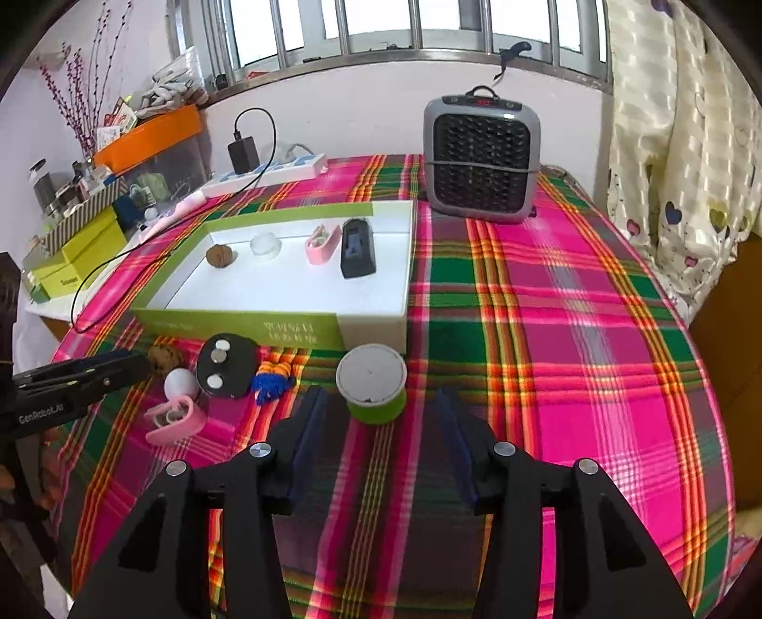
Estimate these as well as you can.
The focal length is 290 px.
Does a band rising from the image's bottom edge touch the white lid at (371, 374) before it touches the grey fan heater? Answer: Yes.
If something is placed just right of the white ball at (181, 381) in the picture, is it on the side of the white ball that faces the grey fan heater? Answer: Yes.
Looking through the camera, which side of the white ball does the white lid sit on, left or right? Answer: Right.
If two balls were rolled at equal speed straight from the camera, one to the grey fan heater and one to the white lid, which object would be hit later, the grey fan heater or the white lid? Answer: The grey fan heater.
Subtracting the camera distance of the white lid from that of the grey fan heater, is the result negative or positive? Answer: Positive.
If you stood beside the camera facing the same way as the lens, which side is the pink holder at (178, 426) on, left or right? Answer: Left.
